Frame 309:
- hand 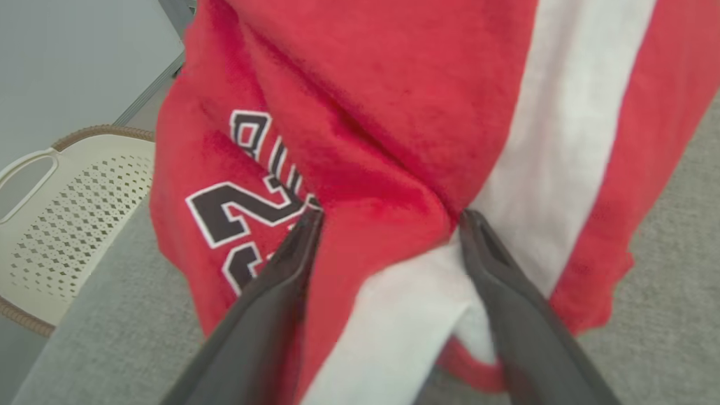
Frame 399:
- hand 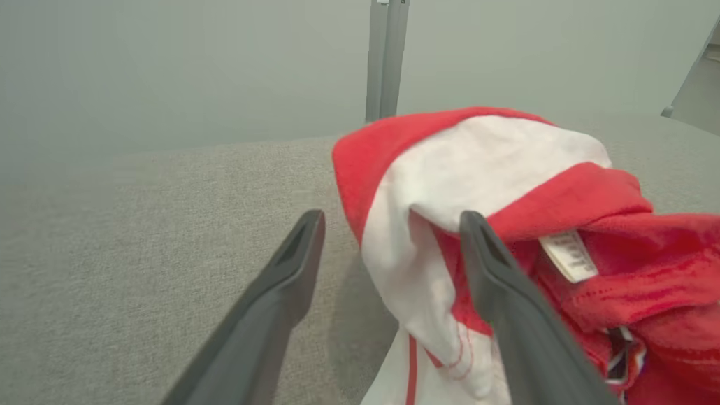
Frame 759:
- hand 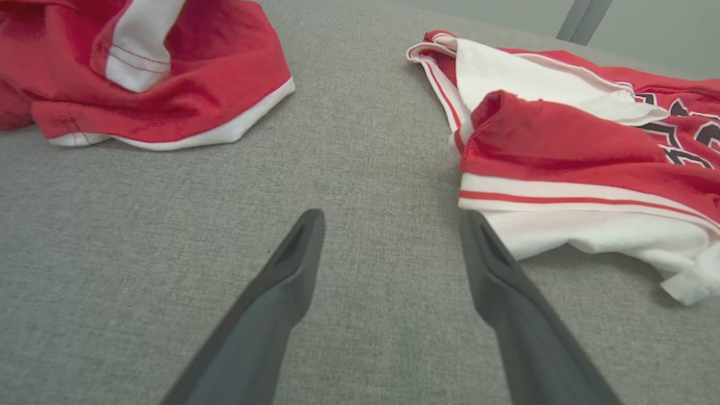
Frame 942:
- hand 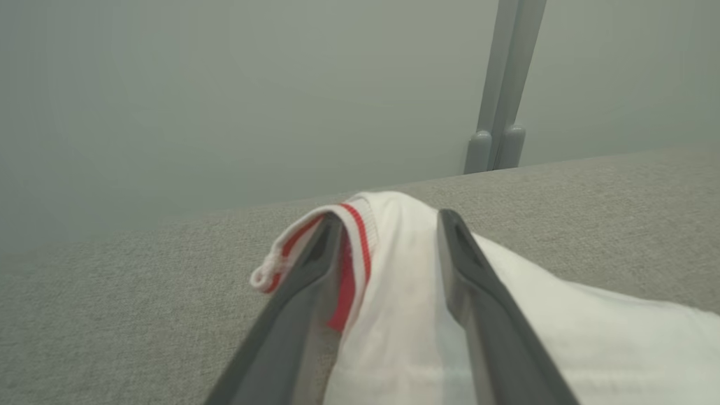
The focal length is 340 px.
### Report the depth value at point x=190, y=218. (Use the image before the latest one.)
I'd say 159 millimeters.

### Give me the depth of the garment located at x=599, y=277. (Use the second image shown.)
Around 111 millimeters.

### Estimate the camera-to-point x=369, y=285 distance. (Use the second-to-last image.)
I'd estimate 148 millimeters.

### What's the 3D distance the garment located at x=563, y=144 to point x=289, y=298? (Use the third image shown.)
Close to 154 millimeters.

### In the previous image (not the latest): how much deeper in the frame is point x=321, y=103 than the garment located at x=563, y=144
About 56 millimeters.

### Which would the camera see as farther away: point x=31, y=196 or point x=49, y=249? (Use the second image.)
It's point x=31, y=196.

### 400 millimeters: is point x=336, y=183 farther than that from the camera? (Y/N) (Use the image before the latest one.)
N

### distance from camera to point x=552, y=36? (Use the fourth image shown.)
479 millimeters, roughly.

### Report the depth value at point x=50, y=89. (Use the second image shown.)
Estimated at 533 millimeters.

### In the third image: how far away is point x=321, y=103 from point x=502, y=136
The distance is about 118 millimeters.

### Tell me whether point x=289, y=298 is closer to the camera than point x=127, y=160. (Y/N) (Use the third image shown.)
Y

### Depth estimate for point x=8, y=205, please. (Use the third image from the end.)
Roughly 270 millimeters.

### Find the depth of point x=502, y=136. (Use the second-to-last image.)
Somewhere near 150 millimeters.

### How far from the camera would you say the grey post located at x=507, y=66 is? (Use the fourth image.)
It's 497 millimeters away.

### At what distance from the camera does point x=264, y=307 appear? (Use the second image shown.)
About 74 millimeters.

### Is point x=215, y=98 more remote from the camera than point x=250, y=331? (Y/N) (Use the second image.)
Y

